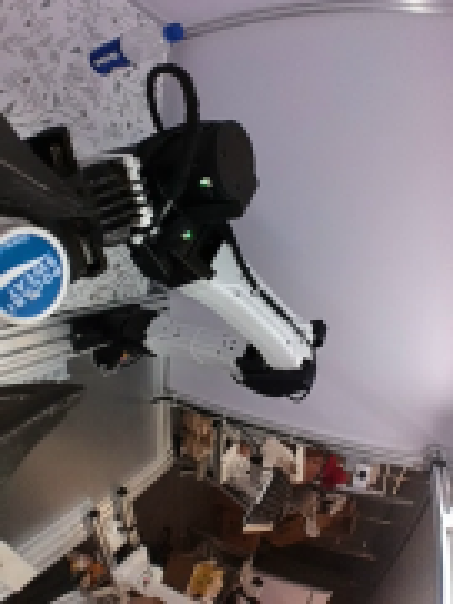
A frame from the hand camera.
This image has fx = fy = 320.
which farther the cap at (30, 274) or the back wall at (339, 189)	the back wall
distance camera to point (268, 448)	30.1 inches
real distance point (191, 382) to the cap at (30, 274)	31.6 inches
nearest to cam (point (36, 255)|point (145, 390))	point (36, 255)
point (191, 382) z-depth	33.2 inches
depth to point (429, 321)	22.2 inches
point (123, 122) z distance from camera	23.3 inches
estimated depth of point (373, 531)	125.4 inches
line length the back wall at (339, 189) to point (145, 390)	26.4 inches
